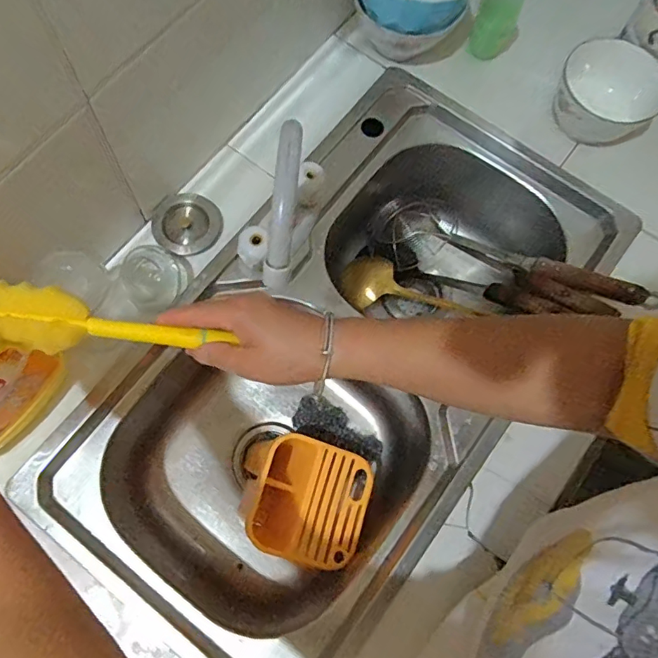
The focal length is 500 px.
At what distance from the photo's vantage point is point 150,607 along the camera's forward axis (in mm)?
496

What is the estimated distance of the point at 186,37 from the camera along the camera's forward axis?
721 millimetres

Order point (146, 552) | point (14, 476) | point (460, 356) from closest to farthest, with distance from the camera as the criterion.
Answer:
1. point (460, 356)
2. point (14, 476)
3. point (146, 552)

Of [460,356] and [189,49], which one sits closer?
[460,356]

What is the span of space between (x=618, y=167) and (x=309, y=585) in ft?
2.722

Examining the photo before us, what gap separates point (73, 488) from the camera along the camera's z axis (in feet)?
1.751

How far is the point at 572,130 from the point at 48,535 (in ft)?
2.647

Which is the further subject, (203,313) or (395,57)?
(395,57)

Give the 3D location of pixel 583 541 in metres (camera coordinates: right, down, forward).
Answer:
(0.147, 0.125, 0.298)

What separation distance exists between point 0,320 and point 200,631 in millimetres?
374

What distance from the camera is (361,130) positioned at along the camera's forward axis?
0.708 m

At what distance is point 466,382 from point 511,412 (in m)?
0.042

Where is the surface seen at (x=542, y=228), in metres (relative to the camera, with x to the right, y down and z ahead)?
(0.296, -0.139, 0.740)

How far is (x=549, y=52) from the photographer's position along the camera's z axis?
29.93 inches

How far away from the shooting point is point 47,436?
53.7 cm

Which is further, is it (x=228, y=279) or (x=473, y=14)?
(x=473, y=14)

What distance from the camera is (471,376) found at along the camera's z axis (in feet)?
1.223

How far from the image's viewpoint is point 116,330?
1.264 feet

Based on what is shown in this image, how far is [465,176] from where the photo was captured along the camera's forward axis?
29.55 inches

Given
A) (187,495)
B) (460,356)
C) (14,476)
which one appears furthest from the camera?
(187,495)

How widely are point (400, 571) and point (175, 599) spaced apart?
246 mm

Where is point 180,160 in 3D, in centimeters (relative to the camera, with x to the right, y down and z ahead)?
(-24.5, -27.3, 81.7)

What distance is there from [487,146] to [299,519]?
1.823 ft
